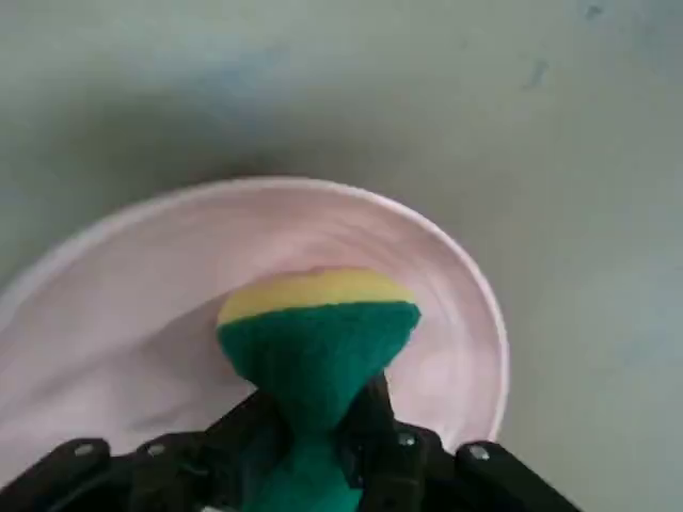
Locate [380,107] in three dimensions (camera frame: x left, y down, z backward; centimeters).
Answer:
(-1.3, -5.5, -14.9)

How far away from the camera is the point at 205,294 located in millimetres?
147

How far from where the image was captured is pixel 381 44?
0.467 ft

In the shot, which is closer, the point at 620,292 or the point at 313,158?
the point at 313,158

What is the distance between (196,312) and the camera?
0.485 feet

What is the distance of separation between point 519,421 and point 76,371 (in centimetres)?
21.3

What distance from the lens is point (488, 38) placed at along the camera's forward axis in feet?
0.51

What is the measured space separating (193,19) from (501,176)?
0.13 metres

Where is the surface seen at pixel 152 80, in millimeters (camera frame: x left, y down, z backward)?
(58, -55, -124)

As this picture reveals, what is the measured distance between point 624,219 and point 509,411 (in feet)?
0.38

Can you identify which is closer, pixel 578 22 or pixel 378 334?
pixel 378 334

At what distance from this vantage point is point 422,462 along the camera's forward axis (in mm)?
95

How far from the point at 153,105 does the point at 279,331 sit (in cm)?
8.0

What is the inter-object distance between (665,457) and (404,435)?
290 mm

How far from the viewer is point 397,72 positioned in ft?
0.48

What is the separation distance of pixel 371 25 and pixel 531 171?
92mm

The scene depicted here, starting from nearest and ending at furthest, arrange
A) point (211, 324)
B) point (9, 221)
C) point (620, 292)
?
1. point (9, 221)
2. point (211, 324)
3. point (620, 292)

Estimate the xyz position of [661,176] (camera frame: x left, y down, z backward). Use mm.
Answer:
(-157, -42, -204)

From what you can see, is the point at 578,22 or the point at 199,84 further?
the point at 578,22

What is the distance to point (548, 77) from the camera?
0.17 metres

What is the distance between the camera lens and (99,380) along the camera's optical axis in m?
0.14

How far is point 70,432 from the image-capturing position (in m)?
0.14

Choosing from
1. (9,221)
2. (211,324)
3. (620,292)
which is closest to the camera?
(9,221)
